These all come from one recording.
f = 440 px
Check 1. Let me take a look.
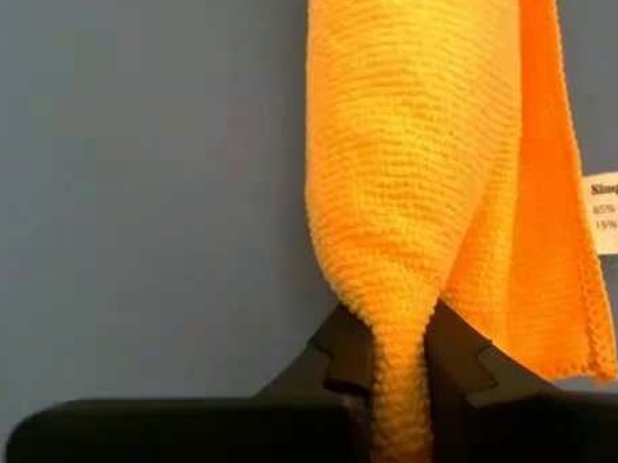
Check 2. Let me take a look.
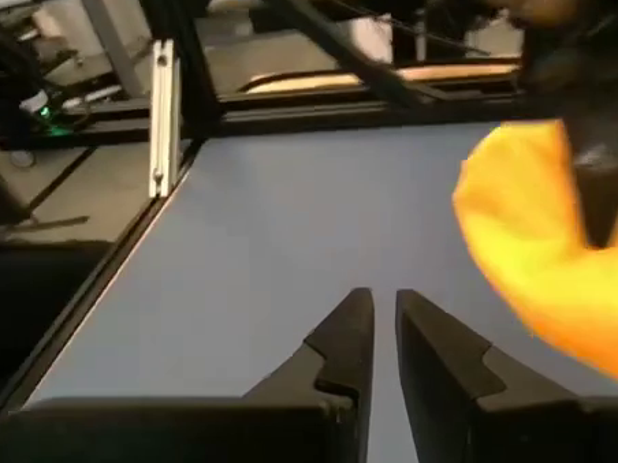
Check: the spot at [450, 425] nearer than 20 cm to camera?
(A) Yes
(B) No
A

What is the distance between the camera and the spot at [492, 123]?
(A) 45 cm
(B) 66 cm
A

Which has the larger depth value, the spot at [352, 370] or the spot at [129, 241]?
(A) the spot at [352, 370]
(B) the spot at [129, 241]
B

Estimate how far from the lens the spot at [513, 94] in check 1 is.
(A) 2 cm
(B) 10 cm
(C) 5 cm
B

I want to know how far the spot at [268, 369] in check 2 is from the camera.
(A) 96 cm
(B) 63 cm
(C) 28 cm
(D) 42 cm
C

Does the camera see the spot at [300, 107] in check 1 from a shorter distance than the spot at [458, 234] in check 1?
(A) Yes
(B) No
B

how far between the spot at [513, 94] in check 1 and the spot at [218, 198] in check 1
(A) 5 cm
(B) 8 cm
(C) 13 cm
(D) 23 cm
B

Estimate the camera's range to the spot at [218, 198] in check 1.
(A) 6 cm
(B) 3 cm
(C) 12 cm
C

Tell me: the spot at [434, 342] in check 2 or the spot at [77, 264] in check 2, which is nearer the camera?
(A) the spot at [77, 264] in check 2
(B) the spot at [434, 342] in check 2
B

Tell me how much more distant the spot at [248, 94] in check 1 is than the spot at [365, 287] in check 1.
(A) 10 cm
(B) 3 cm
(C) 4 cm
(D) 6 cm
C

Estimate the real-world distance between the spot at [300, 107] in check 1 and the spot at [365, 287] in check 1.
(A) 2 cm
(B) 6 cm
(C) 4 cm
B

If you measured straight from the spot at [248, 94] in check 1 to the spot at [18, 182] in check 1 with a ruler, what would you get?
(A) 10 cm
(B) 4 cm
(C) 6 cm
C

